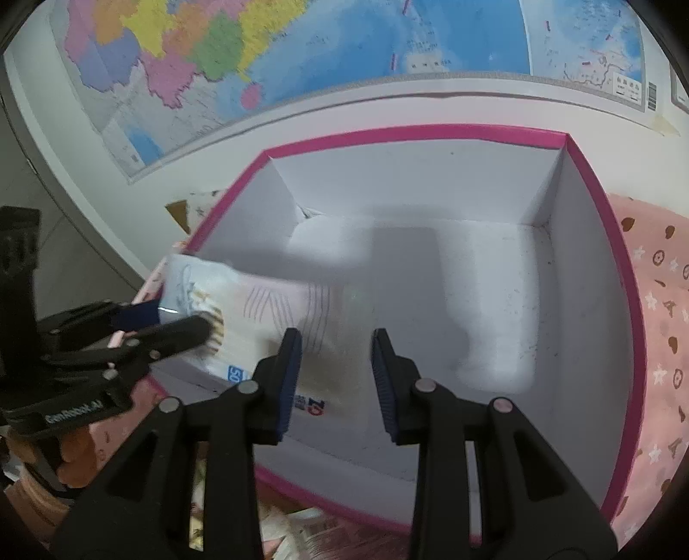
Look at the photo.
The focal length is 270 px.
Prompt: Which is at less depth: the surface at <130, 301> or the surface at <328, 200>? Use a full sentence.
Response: Checking the surface at <130, 301> against the surface at <328, 200>, the one with less depth is the surface at <328, 200>.

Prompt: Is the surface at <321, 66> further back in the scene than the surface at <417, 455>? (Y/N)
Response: Y

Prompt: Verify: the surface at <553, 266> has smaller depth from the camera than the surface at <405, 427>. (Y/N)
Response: N

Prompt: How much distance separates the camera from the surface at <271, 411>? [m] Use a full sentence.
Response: Along the camera's viewing axis, the surface at <271, 411> is 0.071m out.

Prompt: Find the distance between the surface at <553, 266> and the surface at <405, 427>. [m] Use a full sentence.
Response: The segment joining the surface at <553, 266> and the surface at <405, 427> has a length of 0.208m.

